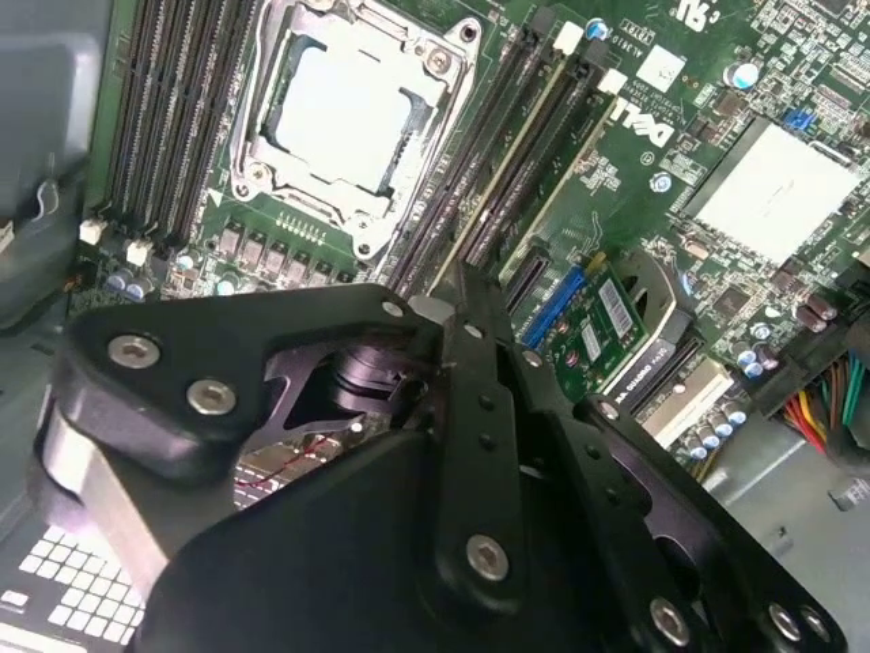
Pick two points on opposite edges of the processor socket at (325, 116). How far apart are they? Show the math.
Physical size: about 7.8 cm
Edges: (242, 96), (442, 144)
Size in pixels = sqrt((442 - 242)^2 + (144 - 96)^2) = 206 px
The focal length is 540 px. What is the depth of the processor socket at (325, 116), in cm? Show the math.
Distance = focal length * physical size / size in pixels = 540 * 7.8 / 206 = 20.4 cm
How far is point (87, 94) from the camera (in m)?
0.208
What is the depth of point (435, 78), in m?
0.194
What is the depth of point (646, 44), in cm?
18.8
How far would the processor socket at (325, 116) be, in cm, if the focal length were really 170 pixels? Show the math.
Distance = focal length * physical size / size in pixels = 170 * 7.8 / 206 = 6.4 cm
